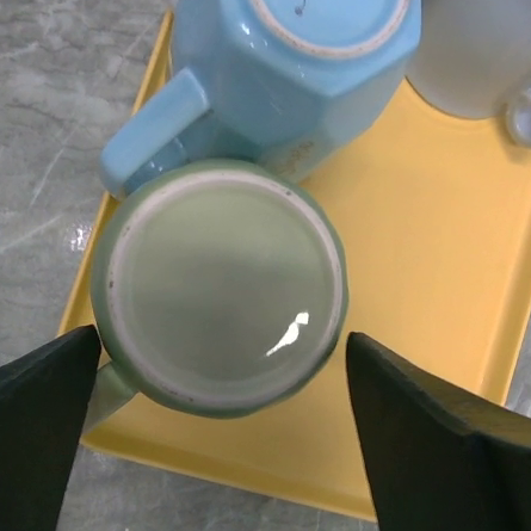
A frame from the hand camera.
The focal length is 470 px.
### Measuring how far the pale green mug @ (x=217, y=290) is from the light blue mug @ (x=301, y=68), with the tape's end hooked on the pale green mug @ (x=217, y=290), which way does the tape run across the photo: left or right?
right

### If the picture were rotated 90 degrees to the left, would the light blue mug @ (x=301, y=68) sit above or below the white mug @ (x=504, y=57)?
below

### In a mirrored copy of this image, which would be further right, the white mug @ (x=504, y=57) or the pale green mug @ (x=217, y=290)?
the pale green mug

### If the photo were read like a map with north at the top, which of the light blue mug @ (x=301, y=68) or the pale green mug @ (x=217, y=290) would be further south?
the pale green mug

